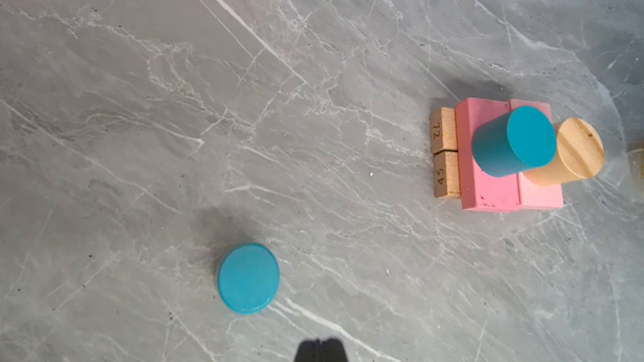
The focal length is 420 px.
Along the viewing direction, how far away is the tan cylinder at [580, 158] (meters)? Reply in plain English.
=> About 0.218m from the camera.
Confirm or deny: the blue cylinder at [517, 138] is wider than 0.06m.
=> Nope
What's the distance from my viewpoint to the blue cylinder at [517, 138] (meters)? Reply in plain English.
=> Depth: 0.211m.
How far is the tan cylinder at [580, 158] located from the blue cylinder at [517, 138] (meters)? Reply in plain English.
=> The distance is about 0.038m.
